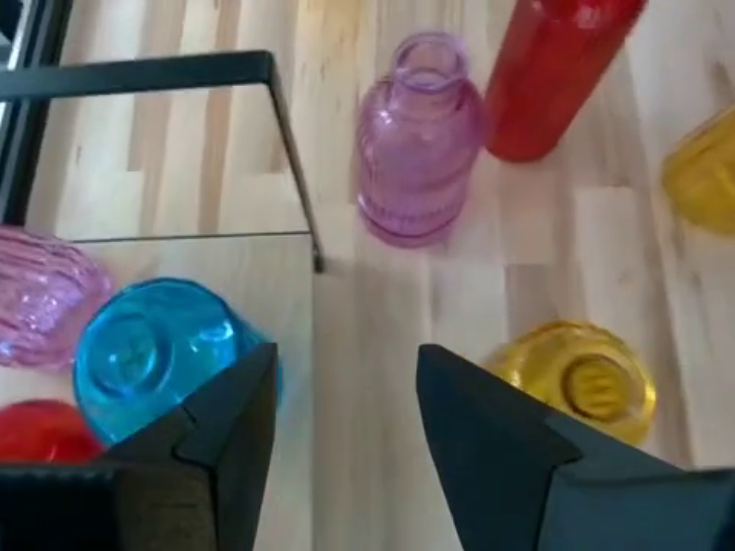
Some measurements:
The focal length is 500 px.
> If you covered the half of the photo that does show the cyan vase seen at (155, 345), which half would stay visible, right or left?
right
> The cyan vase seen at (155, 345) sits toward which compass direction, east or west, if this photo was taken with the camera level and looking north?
west
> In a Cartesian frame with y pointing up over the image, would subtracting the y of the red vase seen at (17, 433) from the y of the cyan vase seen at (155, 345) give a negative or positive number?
positive
